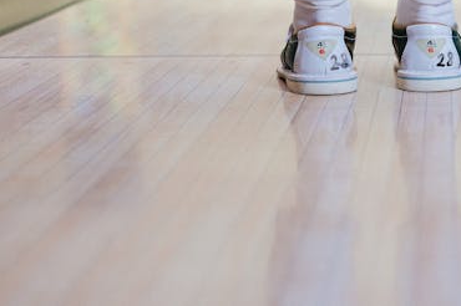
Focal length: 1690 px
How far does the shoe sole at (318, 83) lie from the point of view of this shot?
6.7 ft
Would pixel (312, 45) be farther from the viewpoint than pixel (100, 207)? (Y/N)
Y
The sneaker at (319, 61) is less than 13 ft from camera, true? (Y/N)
Y
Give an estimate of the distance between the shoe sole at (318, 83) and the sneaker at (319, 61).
0.1 ft
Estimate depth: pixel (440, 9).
6.9 ft
